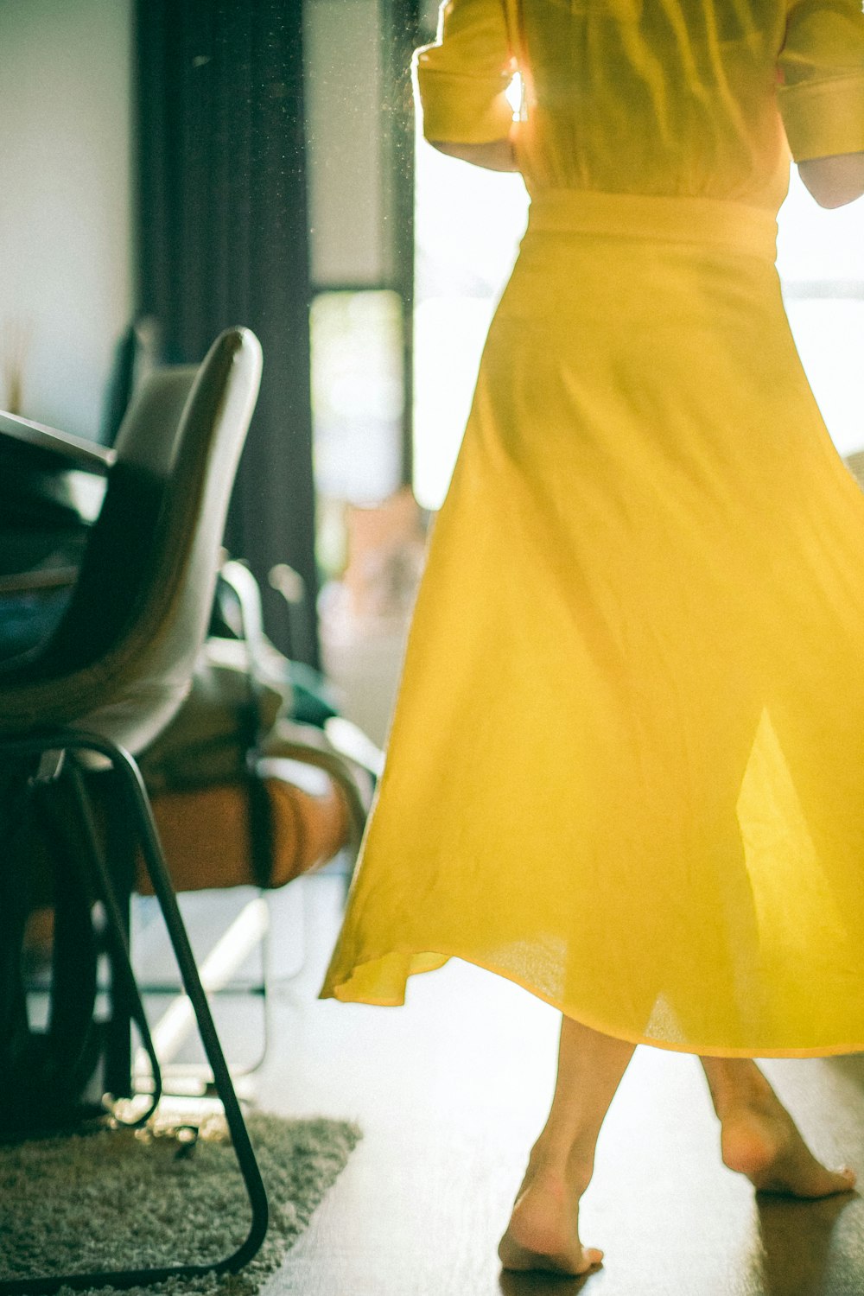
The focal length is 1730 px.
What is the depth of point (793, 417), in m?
2.05
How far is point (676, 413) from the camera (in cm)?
204.5
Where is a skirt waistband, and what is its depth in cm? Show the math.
Position in the image: (656, 218)
Edges: (531, 207), (775, 231)
Span in the image = √((775 - 531)² + (231 - 207)²) = 245 px
Actual span ≈ 29.0 cm
Depth = focal length · actual span / span in the image = 1730 · 29.0 / 245 = 204.8 cm
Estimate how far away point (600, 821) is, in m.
2.03
